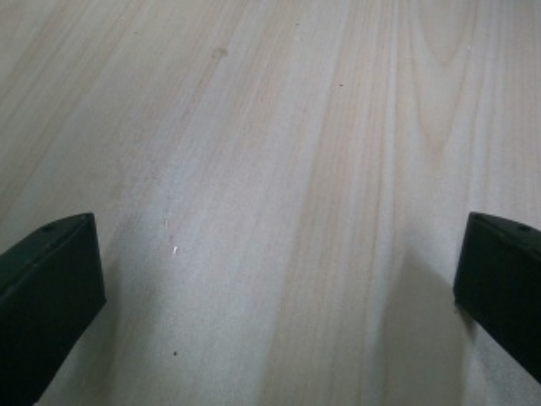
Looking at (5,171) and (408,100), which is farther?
(408,100)

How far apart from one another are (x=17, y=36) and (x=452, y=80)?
6.46 inches

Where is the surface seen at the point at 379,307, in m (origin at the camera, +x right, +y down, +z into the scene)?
(0.028, 0.027, 0.098)

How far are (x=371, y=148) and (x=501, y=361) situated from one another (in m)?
0.068

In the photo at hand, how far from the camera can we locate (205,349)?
0.294ft

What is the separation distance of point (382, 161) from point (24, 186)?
0.364 ft

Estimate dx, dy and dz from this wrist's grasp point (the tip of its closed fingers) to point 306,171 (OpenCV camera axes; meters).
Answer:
(0.010, -0.017, 0.002)

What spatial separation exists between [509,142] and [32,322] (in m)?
0.143

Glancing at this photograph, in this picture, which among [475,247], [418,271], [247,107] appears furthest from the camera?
[247,107]

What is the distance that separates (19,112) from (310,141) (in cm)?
9.8

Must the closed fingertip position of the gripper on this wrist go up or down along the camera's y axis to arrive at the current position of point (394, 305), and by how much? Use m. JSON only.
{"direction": "down", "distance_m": 0.019}

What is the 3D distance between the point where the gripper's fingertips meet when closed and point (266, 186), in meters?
0.013

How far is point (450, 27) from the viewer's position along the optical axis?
0.152 meters

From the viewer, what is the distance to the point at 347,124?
0.411ft

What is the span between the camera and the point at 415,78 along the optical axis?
137 mm

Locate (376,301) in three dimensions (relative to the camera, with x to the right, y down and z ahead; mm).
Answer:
(28, 26, 99)

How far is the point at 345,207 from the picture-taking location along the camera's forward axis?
111 millimetres

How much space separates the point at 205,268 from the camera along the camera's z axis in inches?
3.89

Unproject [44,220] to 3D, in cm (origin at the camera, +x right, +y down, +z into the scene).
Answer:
(-6.5, 0.5, 10.1)

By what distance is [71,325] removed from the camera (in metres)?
0.069

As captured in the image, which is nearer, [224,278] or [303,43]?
[224,278]

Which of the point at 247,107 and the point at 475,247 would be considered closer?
the point at 475,247

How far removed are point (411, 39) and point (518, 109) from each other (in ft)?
0.150

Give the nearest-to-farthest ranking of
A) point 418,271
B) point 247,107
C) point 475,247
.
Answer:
point 475,247 → point 418,271 → point 247,107

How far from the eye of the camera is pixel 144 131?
0.118 metres

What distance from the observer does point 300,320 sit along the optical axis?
0.311 ft

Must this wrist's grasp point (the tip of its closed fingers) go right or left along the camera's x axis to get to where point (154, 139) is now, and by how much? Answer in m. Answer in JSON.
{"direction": "left", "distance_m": 0.038}
